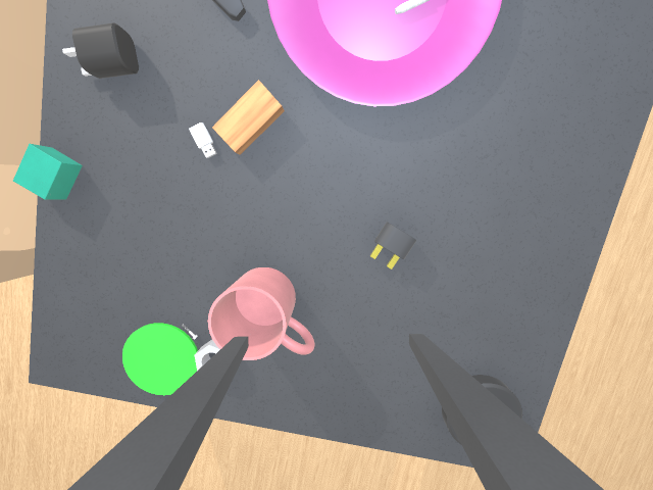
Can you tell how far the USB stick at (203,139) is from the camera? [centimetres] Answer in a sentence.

The USB stick at (203,139) has a depth from the camera of 32.2 cm.

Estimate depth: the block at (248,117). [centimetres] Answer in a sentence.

From where the picture was taken, the block at (248,117) is about 30.7 cm away.

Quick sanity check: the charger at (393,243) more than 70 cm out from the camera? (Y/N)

N

